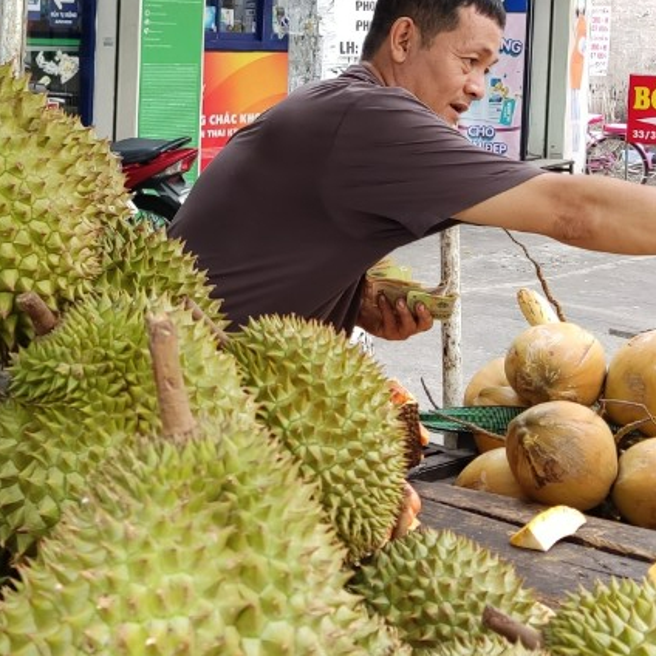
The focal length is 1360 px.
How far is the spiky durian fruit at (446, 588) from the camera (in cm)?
168.9
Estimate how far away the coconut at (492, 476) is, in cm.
308.7
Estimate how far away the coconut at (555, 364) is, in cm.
324.2
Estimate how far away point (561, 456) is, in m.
2.863
